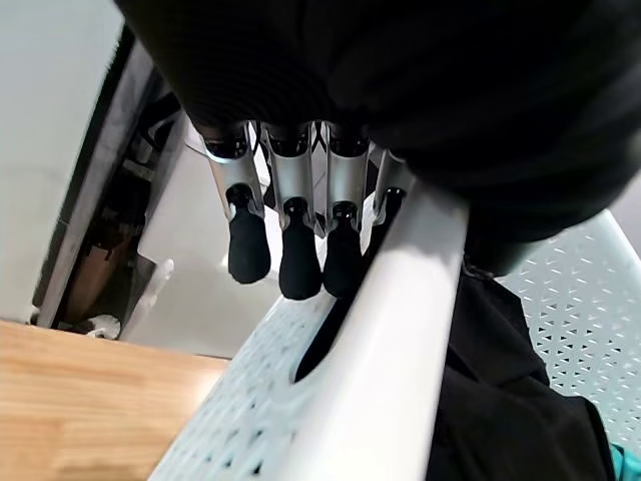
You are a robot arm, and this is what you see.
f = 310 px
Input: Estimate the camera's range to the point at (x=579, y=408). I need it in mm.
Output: Around 115 mm.
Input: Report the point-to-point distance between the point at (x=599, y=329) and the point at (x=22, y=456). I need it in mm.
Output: It's about 492 mm.
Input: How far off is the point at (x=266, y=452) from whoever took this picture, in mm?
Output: Around 68 mm.
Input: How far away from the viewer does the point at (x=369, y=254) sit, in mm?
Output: 89 mm or so.
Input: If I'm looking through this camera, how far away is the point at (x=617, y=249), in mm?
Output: Around 208 mm.
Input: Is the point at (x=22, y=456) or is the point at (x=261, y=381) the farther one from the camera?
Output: I think the point at (x=22, y=456).
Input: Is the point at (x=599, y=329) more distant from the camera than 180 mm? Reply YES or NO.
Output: YES.
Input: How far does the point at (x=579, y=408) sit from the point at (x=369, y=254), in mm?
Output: I'd say 101 mm.
